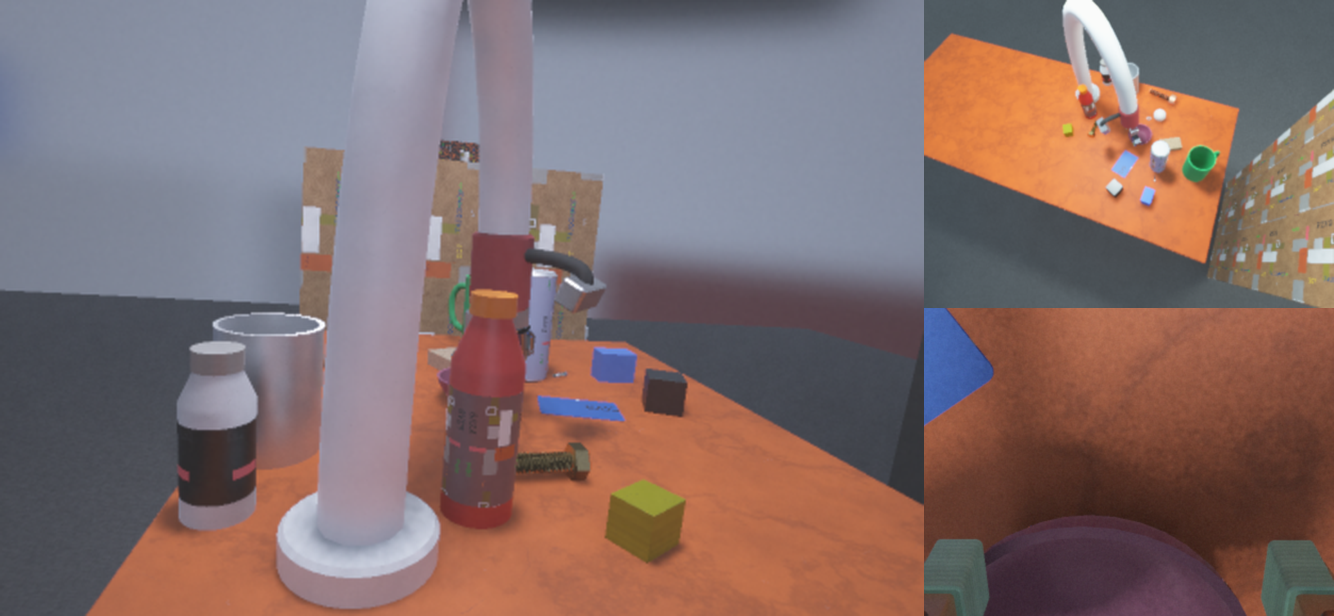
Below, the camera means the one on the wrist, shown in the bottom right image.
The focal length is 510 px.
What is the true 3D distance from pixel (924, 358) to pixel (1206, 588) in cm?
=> Best guess: 9.4 centimeters.
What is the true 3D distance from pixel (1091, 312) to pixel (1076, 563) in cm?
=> Best guess: 7.1 centimeters.
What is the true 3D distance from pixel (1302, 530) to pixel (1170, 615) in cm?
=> Best guess: 4.6 centimeters.
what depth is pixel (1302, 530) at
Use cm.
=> Somewhere near 14.6 centimeters.
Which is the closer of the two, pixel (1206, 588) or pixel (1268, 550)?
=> It's pixel (1268, 550).
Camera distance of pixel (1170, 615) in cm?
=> Approximately 15.7 centimeters.
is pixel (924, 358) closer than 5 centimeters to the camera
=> No.
